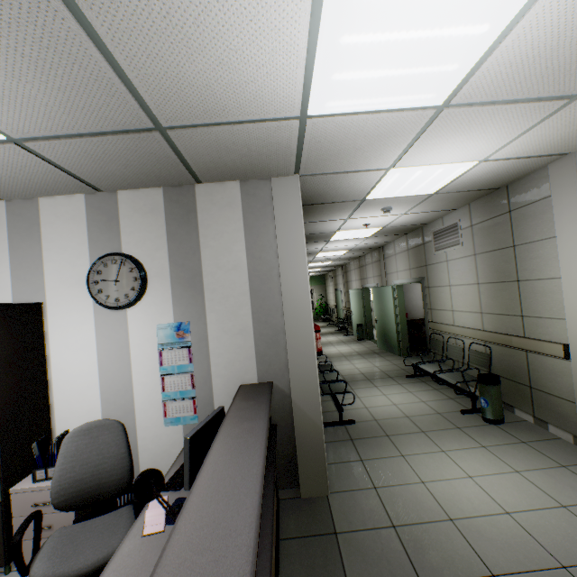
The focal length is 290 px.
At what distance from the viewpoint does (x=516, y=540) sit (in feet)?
7.33

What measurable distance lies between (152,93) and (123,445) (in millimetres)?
2491

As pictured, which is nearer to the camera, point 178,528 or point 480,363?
point 178,528

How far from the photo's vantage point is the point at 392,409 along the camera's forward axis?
4.80 metres

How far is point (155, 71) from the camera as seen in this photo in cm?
152

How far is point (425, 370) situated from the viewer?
593 cm

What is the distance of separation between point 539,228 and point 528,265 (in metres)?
0.49

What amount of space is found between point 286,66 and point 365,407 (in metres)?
4.94

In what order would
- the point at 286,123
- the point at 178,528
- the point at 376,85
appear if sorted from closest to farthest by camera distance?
1. the point at 178,528
2. the point at 376,85
3. the point at 286,123

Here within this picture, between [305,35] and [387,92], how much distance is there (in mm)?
722

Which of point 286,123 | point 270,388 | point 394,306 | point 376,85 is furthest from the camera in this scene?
point 394,306

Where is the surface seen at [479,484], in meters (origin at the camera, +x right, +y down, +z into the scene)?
(1.90, 1.95, 2.88)

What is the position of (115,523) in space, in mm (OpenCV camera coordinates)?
(-1199, 1631, 2004)

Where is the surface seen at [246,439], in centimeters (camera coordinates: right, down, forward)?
(-26, 92, 176)

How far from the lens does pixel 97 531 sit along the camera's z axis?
1960mm

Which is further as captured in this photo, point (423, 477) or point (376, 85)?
point (423, 477)

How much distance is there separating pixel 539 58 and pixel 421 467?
3685 millimetres

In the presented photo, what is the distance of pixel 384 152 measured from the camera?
8.80ft

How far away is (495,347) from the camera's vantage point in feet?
14.9

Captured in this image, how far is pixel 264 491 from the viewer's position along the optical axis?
191 cm

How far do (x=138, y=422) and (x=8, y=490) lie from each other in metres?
1.02

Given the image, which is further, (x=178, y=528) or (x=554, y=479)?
(x=554, y=479)

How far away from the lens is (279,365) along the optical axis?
298cm
